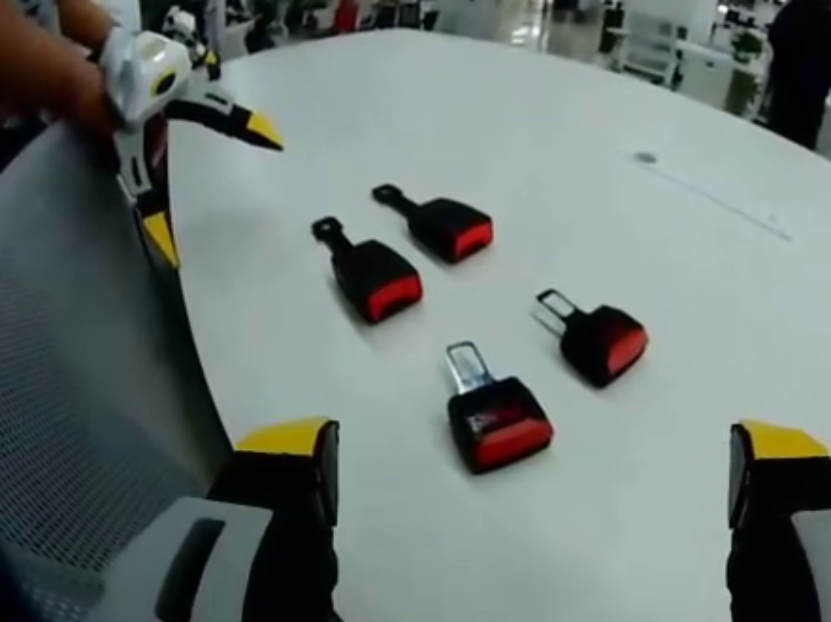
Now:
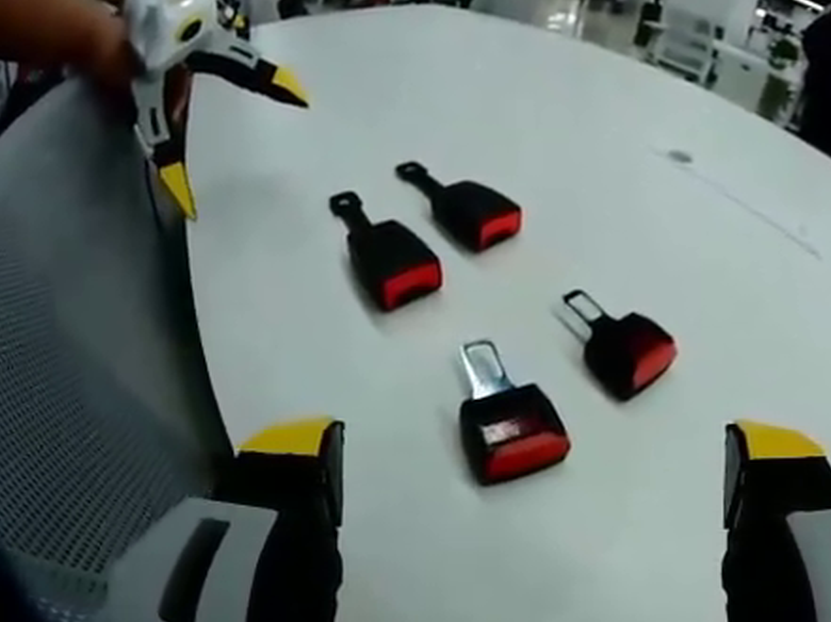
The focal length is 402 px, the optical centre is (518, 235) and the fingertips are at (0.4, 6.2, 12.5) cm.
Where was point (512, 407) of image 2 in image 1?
[496, 400]
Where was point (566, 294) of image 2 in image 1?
[539, 294]
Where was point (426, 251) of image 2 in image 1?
[406, 265]
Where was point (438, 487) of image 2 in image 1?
[430, 479]
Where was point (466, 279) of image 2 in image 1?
[445, 288]
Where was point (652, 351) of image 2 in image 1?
[625, 339]
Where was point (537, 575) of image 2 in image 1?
[533, 558]
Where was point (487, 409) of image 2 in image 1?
[472, 404]
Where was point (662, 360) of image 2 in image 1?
[635, 348]
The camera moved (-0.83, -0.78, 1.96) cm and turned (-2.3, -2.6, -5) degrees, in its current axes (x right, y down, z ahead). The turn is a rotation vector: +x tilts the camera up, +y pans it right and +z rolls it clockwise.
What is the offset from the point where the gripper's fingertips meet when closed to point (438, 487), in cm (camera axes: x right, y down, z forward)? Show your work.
In image 1: (430, 479)
Lens distortion: large, but it has little effect on this depth
Without the rotation = (430, 479) rotated by (2.3, 2.6, 5) degrees = (431, 448)
Shift in y = 448 − 487 = -39 px
Pixels from centre = 448 − 235 = 213 px
Depth = (focal length × move down − pixels from centre × move ahead) ÷ shift = (402 × (-0.78) − 213 × 1.96) ÷ (-39) = (-313.56 − 417.48) ÷ (-39) = -731.04 ÷ (-39) = 18.7 cm
Right of the camera ≈ -4.4 cm
Down from the camera ≈ 13.9 cm
Offset = (right, down, depth) − fingertips = (-4.4, 13.9, 18.7) − (0.4, 6.2, 12.5) = (-4.8, 7.7, 6.2) cm
Between the fingers? no
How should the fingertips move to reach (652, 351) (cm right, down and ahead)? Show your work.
In image 1: (625, 339)
Lens distortion: too large to triangulate
Estimated depth ≈ 23.6 cm
Right of the camera ≈ 8.5 cm
Down from the camera ≈ 7.3 cm
Offset = (right, down, depth) − fingertips = (8.5, 7.3, 23.6) − (0.4, 6.2, 12.5) = (8.1, 1.1, 11.1) cm
Between the fingers? no
